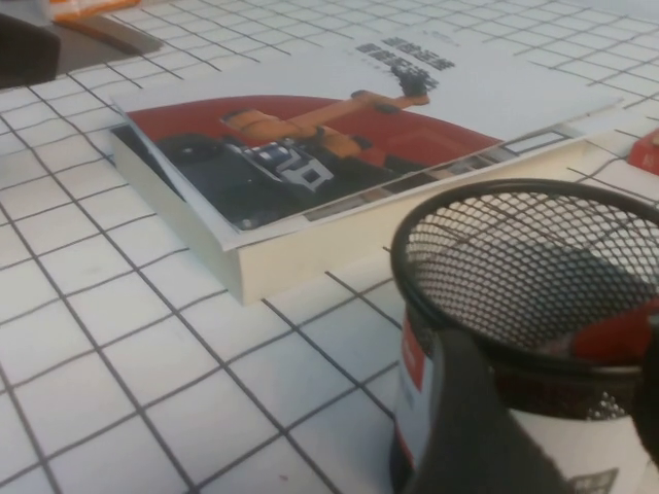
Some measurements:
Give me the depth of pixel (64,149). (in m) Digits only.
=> 0.471
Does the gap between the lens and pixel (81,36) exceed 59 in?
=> no
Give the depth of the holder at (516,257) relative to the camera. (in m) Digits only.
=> 0.224
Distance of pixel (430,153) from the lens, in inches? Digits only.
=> 14.4
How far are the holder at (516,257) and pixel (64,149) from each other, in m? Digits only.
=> 0.369
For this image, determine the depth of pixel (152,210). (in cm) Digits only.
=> 39.5
